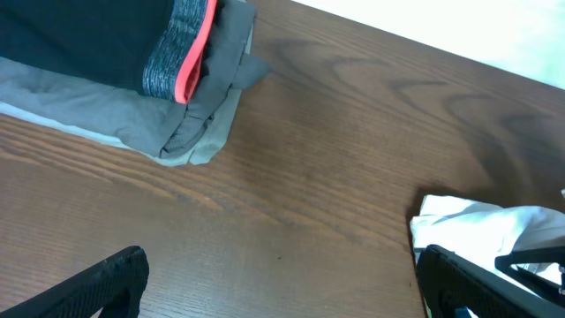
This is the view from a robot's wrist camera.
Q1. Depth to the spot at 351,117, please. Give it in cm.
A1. 42.6 cm.

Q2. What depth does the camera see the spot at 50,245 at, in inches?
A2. 12.4 in.

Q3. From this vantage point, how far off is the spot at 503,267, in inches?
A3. 12.7 in.

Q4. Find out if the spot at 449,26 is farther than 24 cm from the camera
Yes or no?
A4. Yes.

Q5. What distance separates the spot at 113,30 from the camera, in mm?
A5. 292 mm.

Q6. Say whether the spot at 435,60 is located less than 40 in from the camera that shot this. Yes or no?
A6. Yes.

